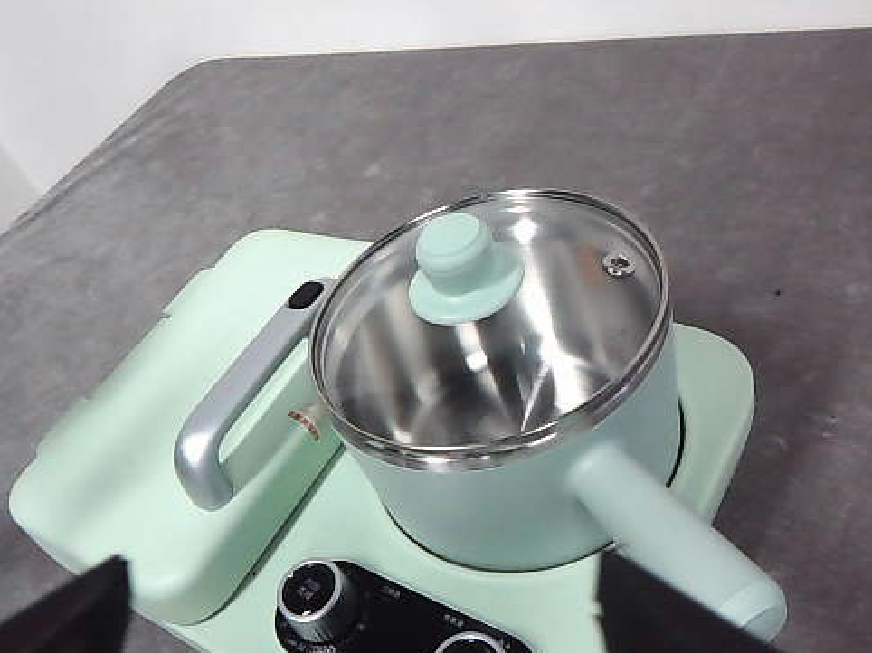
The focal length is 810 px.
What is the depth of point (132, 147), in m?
0.94
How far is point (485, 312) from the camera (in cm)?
32.6
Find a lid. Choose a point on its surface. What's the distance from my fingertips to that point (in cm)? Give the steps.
Where the fingertips would meet: at (366, 580), depth ≈ 12.3 cm
Lid: at (492, 328), depth ≈ 32.8 cm
Forward = object depth − fingertip depth = 32.8 − 12.3 = 20.5 cm
Right of the fingertips ≈ 5.2 cm
Down from the fingertips ≈ -5.2 cm
Distance = √(forward² + right² + down²) = √(20.5² + 5.2² + (-5.2)²) = 21.8 cm
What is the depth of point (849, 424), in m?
0.41
